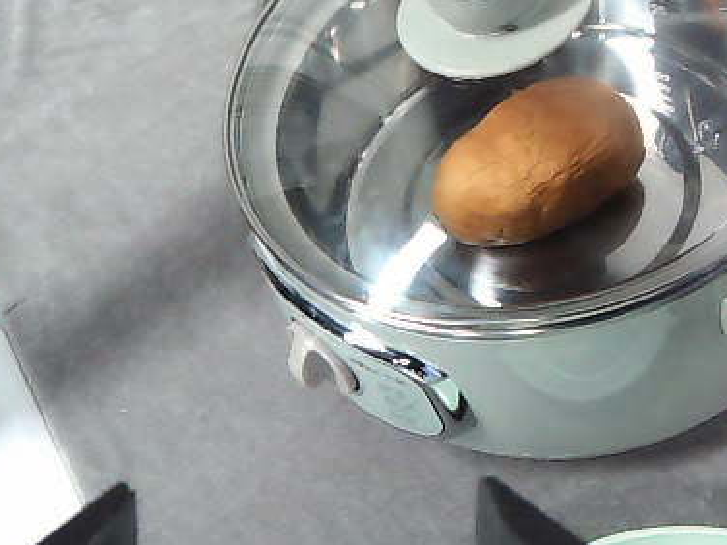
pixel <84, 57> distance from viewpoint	0.659 meters
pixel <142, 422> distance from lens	0.475 meters
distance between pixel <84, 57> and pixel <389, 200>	0.334 meters
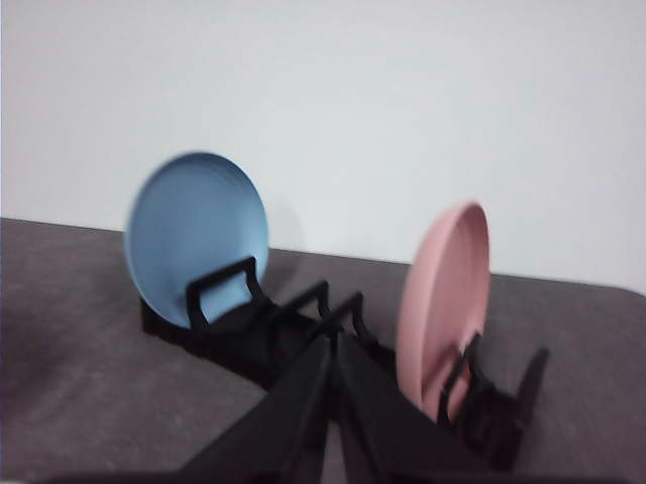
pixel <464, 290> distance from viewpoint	0.455 meters
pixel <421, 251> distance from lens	0.326 meters
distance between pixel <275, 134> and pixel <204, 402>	0.436 meters
